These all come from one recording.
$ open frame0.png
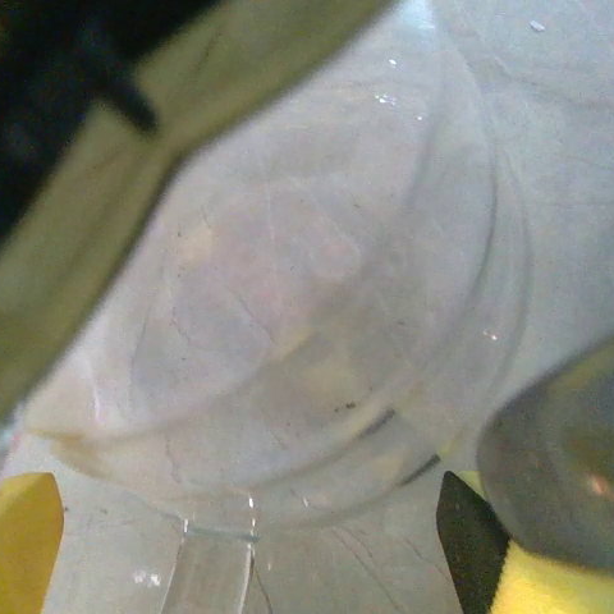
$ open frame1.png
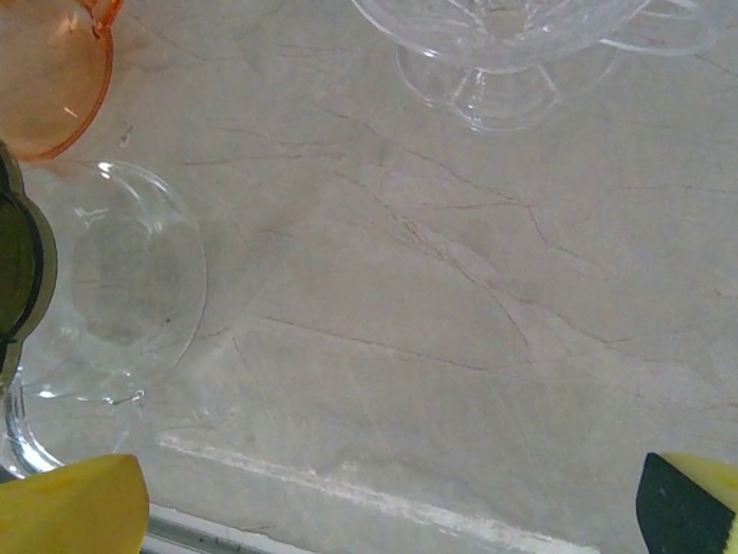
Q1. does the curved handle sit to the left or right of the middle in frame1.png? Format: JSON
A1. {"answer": "right"}

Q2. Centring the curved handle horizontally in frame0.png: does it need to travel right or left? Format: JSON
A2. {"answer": "right"}

